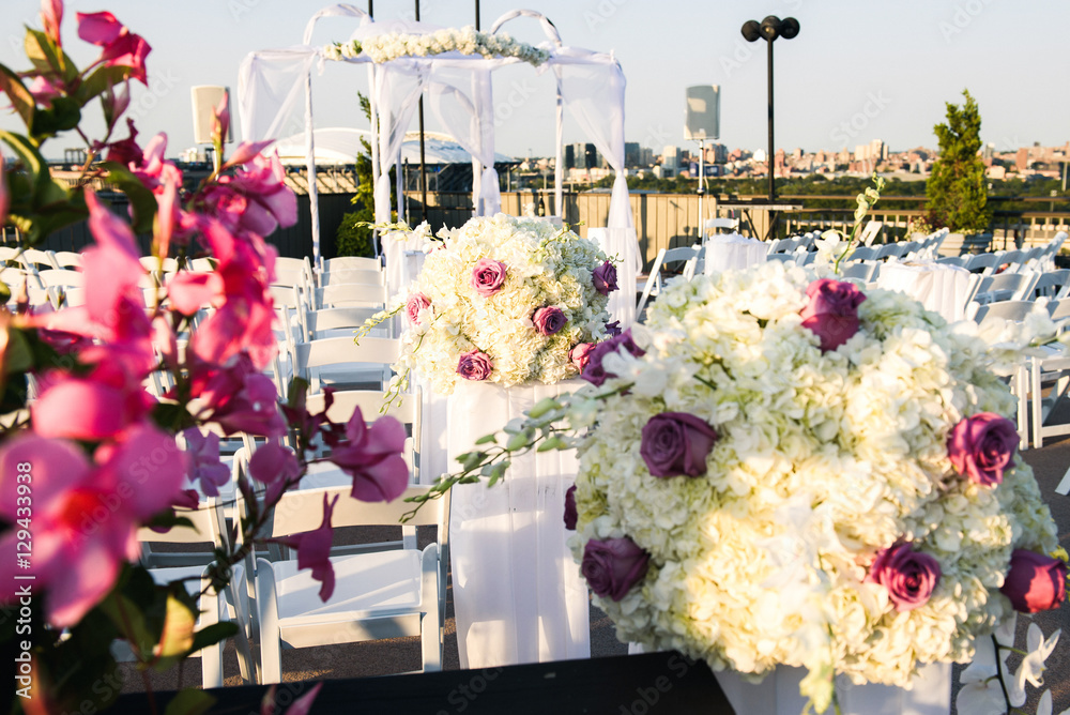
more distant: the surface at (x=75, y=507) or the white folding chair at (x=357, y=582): white folding chair at (x=357, y=582)
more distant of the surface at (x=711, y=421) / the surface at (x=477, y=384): surface at (x=477, y=384)
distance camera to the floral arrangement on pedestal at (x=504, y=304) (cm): 289
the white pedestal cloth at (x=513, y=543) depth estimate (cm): 291
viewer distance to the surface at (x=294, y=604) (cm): 270
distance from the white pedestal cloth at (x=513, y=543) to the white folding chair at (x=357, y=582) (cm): 41
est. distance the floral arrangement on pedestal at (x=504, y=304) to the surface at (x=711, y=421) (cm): 140
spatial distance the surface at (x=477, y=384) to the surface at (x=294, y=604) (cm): 73
